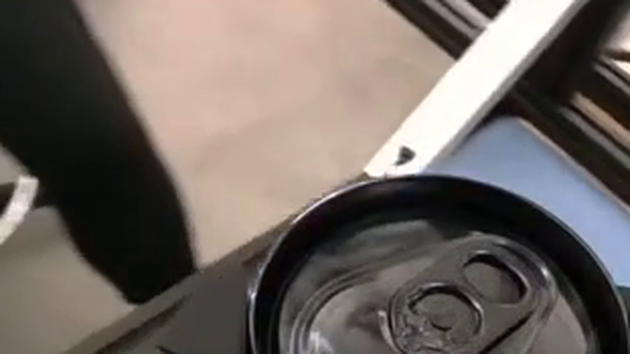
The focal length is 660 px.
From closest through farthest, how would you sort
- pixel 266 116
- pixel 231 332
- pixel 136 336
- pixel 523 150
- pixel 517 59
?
pixel 231 332
pixel 136 336
pixel 517 59
pixel 523 150
pixel 266 116

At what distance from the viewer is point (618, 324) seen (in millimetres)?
89

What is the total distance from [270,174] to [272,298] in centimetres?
110.1

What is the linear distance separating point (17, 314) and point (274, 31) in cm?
78.6

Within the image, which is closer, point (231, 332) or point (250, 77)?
point (231, 332)

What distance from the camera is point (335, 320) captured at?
3.77 inches

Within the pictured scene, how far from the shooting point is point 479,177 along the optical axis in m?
0.325

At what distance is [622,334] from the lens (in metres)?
0.088

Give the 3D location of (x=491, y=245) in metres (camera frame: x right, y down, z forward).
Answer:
(0.028, 0.011, 0.101)

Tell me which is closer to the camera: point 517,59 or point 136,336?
point 136,336

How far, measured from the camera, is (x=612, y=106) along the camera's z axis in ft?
1.193

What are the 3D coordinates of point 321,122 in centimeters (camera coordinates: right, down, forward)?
(1.7, -10.6, 130.1)

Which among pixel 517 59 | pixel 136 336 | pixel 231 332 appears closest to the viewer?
pixel 231 332

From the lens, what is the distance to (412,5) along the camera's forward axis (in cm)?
39.6

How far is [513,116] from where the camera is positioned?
0.361 m

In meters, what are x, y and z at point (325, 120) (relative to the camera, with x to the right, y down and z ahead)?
(0.025, -0.111, 1.307)

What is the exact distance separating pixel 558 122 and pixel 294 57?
1.109 m

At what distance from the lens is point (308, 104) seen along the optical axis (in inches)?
52.48

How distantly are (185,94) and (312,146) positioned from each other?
269 mm

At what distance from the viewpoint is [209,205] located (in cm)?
113.2

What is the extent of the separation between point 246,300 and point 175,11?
1461mm

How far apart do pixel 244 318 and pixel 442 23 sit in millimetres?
328

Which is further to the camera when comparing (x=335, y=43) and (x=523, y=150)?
(x=335, y=43)
